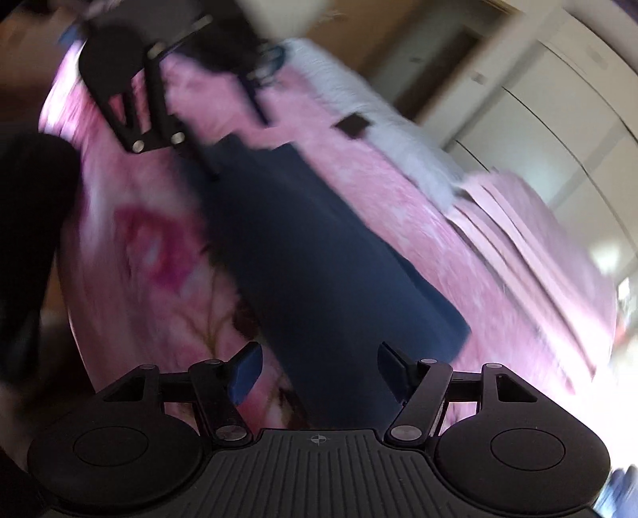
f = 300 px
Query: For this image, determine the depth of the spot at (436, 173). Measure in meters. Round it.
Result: 0.8 meters.
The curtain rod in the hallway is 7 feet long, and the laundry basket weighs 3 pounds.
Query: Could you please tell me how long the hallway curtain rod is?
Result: 7 feet
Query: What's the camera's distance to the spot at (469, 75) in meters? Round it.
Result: 1.5 meters.
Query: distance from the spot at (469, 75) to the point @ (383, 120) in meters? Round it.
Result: 1.4 meters.
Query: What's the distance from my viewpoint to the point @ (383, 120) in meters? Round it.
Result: 0.8 meters.
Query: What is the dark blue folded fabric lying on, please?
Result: The pink bedspread
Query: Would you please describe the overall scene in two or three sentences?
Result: A black gripper reaches in over a bed with a pink flowered cover, where a piece of dark blue fabric is laid out. Another black mechanical gripper or arm is visible at the upper left, and folded pink fabric rests towards the right. Pale panelled doors and a doorway can be seen in the background.
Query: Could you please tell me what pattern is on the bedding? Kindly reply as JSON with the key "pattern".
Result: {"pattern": "floral"}
